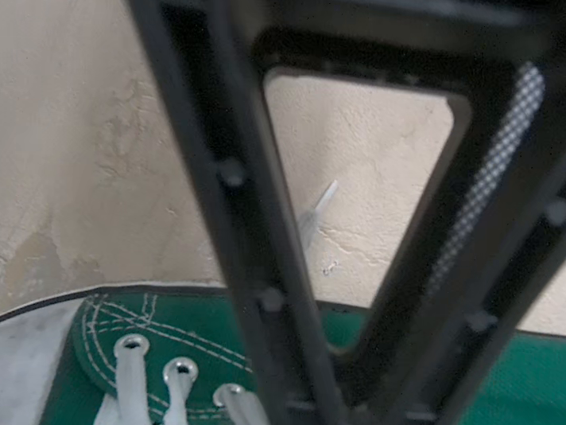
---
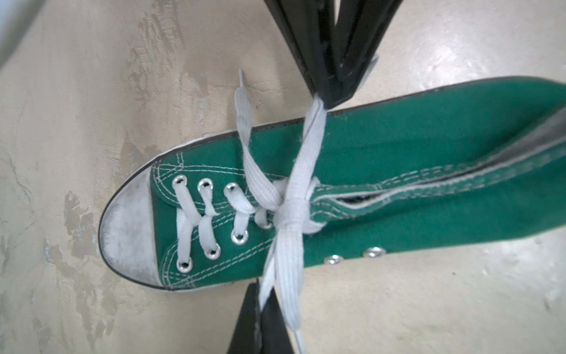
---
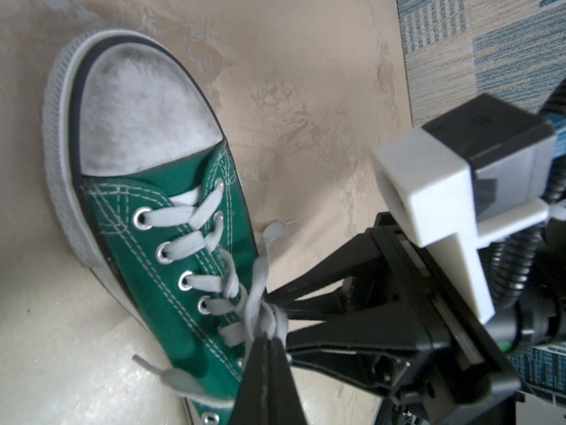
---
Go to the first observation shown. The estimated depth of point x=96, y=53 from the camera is 11 in.
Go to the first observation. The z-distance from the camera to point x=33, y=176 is 10 in.
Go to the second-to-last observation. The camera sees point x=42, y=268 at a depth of 8 in.
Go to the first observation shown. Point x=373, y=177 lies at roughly 8 in from the camera.
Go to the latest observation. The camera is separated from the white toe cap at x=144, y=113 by 4 in.
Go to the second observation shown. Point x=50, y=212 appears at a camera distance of 8 in.
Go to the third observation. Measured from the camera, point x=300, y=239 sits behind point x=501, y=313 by 4 in.
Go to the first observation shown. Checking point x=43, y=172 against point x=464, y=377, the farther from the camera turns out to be point x=43, y=172.
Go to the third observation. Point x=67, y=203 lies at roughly 4 in from the camera.
